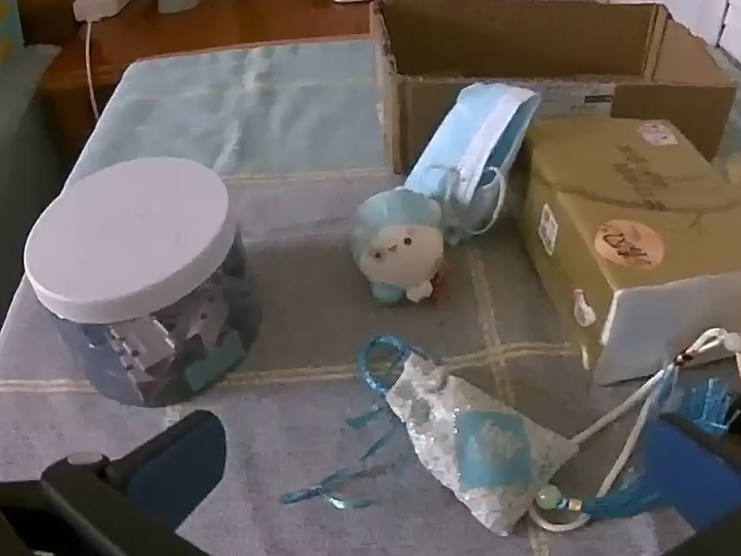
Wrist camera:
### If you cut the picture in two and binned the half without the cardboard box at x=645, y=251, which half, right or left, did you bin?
Left.

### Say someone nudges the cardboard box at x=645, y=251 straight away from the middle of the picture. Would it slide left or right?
Right.

